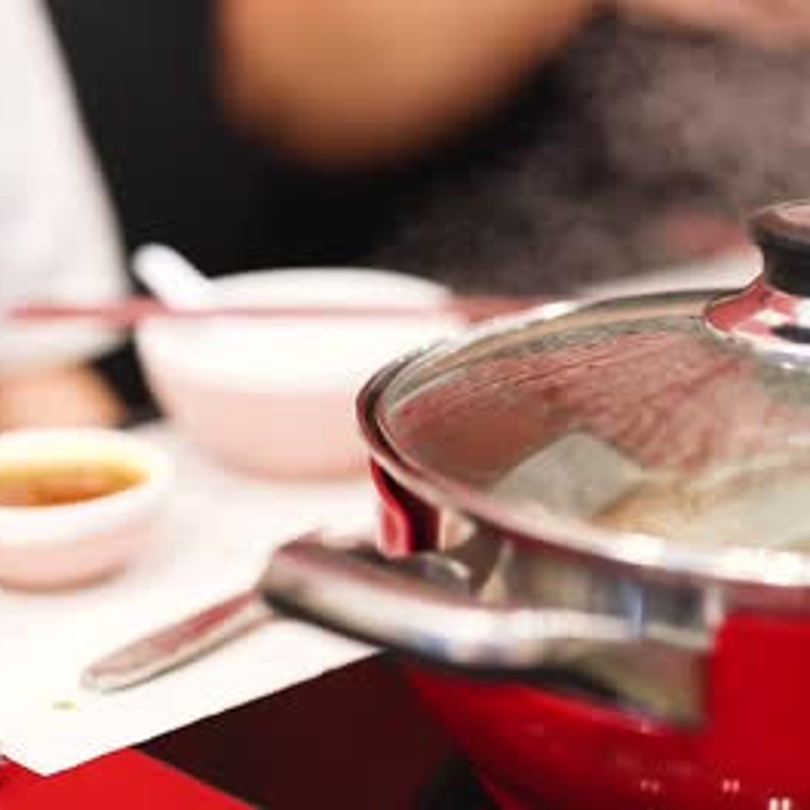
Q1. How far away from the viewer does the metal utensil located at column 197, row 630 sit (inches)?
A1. 31.4

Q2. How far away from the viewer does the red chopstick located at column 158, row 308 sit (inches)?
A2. 37.2

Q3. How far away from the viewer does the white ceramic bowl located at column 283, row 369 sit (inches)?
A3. 36.0

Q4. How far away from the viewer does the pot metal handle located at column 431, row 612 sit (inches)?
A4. 24.7

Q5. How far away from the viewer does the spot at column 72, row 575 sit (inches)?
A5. 33.4

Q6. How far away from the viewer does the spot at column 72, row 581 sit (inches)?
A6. 33.6

